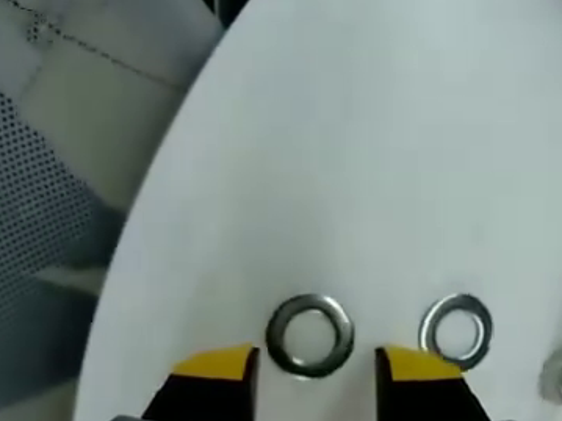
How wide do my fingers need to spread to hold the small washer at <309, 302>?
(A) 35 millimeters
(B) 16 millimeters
(A)
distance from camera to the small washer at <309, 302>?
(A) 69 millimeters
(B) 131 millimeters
(B)
